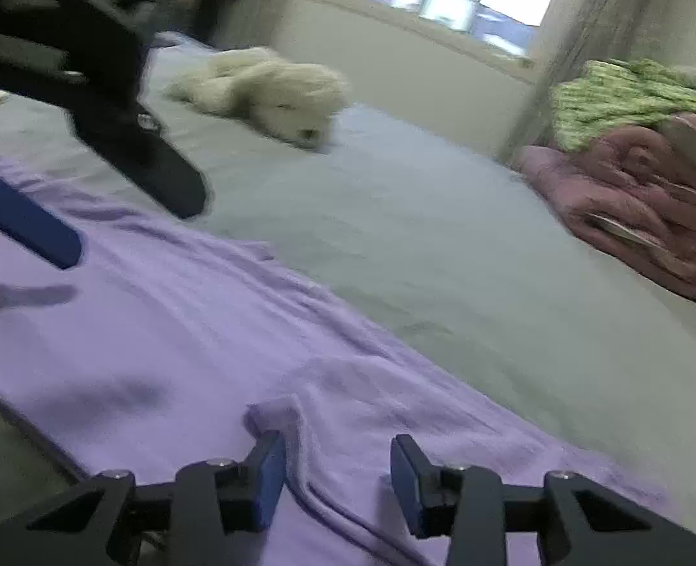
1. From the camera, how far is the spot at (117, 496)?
0.071 m
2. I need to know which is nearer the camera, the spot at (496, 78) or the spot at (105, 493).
the spot at (105, 493)
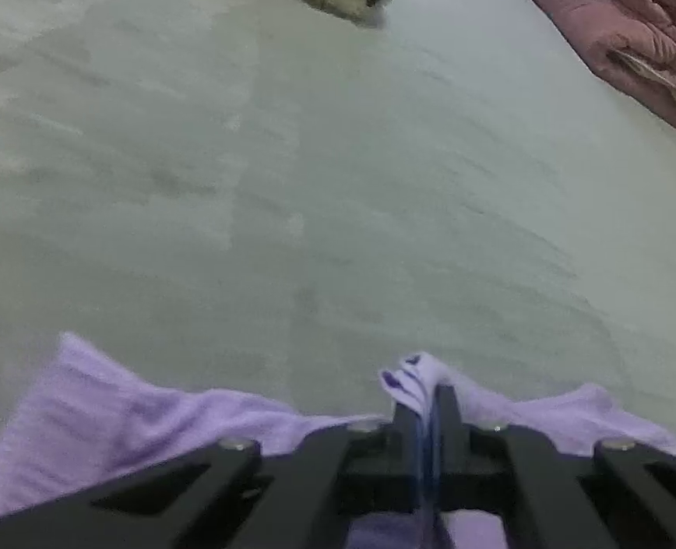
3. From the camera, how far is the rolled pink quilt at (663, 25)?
0.862 m
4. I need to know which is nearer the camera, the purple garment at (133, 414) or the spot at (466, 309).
the purple garment at (133, 414)
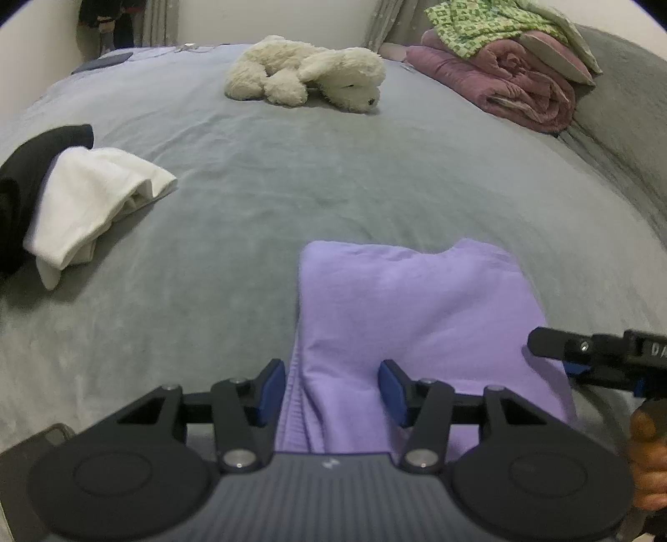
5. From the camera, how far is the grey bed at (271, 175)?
0.274 m
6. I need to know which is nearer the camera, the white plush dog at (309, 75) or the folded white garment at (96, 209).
the folded white garment
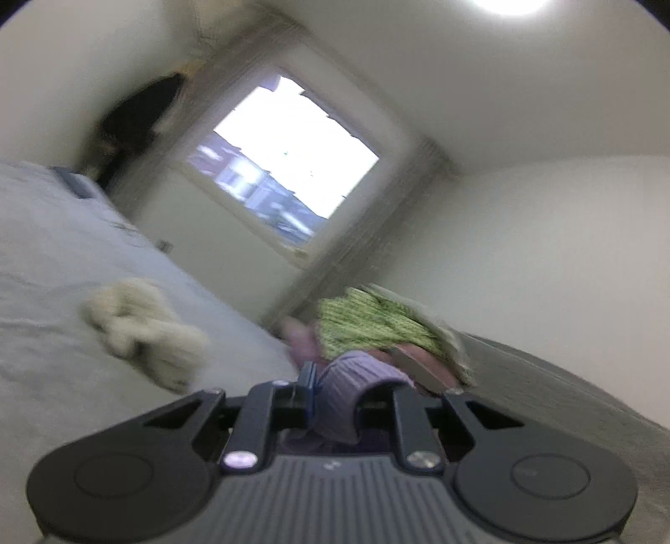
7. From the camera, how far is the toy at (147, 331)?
0.494 m
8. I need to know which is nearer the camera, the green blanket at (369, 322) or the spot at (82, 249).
the spot at (82, 249)
